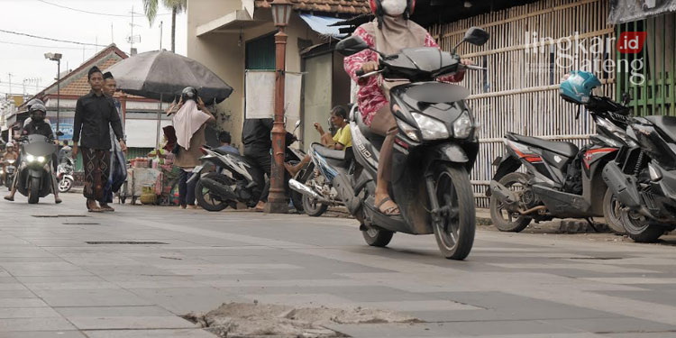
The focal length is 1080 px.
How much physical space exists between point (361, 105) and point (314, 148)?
3.34 meters

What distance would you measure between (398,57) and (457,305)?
308cm

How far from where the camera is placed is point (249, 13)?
77.2ft

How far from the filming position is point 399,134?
793 cm

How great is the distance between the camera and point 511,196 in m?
12.1

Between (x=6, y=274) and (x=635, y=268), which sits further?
(x=635, y=268)

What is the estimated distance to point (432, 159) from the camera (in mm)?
7859

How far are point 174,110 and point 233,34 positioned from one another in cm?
815

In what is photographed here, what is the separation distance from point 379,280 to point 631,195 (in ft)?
15.5

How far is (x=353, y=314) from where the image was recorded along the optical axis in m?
4.79

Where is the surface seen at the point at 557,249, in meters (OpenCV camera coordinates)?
(1.94, 0.71, 9.52)

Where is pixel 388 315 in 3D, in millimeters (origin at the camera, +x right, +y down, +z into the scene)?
(222, 647, 4777)

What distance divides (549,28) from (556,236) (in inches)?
160

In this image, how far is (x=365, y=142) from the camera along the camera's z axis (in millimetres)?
8633

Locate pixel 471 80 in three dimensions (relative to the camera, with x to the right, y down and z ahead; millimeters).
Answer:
(2121, -1400, 17078)

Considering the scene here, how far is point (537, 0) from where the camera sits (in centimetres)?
1520

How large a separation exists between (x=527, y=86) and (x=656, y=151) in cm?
516

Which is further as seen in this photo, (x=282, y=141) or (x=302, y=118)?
(x=302, y=118)

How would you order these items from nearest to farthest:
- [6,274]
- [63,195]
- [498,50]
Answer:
[6,274], [498,50], [63,195]

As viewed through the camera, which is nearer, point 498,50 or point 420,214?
point 420,214

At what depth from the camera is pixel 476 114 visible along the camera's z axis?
16688 millimetres

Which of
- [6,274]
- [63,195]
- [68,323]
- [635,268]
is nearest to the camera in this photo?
[68,323]

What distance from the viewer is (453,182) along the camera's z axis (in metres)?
7.52
